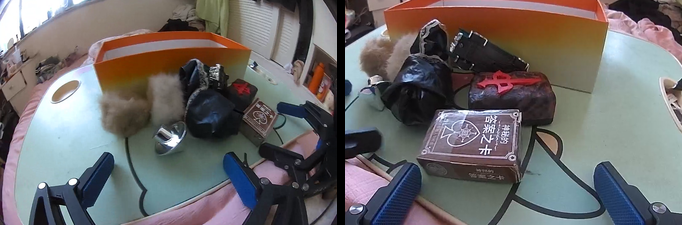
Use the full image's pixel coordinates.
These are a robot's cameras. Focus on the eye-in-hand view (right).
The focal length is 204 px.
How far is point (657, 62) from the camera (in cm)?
24.8
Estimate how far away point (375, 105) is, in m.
0.180
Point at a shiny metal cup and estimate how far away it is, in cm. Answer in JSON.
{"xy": [373, 92], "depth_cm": 17.3}
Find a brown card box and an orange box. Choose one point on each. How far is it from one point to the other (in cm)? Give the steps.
Brown card box: pixel (474, 146), depth ≈ 12.0 cm
Orange box: pixel (508, 29), depth ≈ 18.1 cm
Gap across the image ≈ 9.4 cm
Depth gap = 18.1 - 12.0 = 6.1 cm
Total distance = sqrt(gap across the image^2 + depth gap^2) = sqrt(9.4^2 + 6.1^2) = 11.2 cm
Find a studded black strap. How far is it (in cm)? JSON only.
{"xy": [481, 54], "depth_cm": 17.3}
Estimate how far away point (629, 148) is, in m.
0.139
